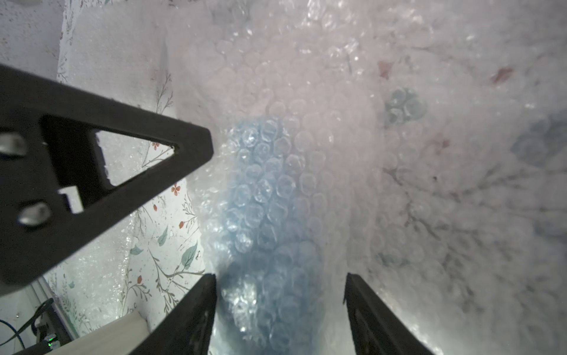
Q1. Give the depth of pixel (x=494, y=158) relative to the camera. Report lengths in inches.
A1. 3.7 in.

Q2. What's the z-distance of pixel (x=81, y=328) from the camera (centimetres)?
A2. 30.9 cm.

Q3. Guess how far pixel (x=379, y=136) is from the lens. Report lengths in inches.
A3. 4.6 in.

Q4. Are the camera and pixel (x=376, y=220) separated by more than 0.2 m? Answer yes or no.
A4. No.

